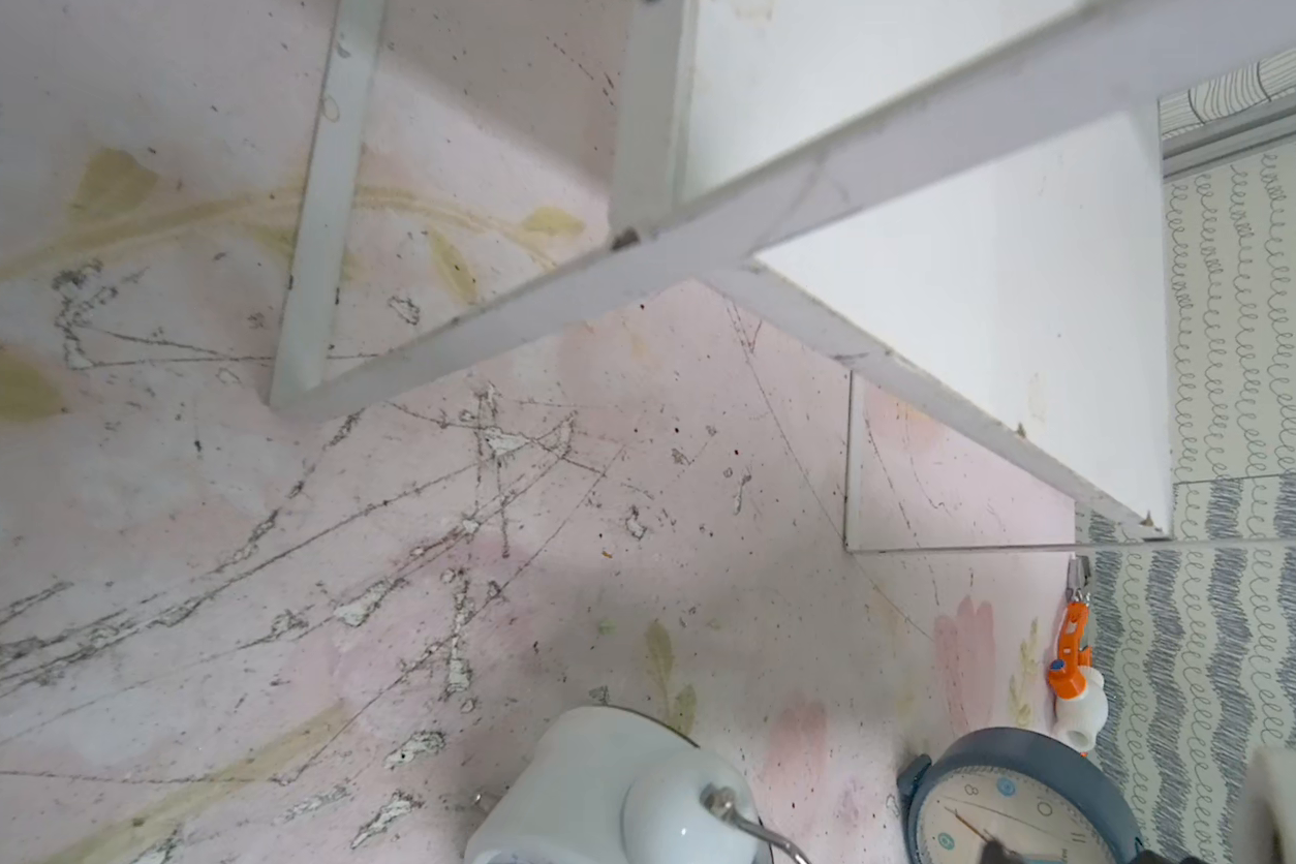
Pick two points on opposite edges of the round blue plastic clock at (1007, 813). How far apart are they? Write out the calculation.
Real span ≈ 12.1 cm
Opposite edges: (905, 815), (1130, 812)
Apparent span = sqrt((1130 - 905)^2 + (815 - 812)^2) = 225 px
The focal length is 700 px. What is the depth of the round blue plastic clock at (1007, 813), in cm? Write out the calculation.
Depth = focal length * real span / apparent span = 700 * 12.1 / 225 = 37.6 cm
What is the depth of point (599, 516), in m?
0.273
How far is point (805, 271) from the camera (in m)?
0.106
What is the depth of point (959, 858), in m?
0.416
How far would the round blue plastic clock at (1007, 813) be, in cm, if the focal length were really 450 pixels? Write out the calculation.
Depth = focal length * real span / apparent span = 450 * 12.1 / 225 = 24.2 cm
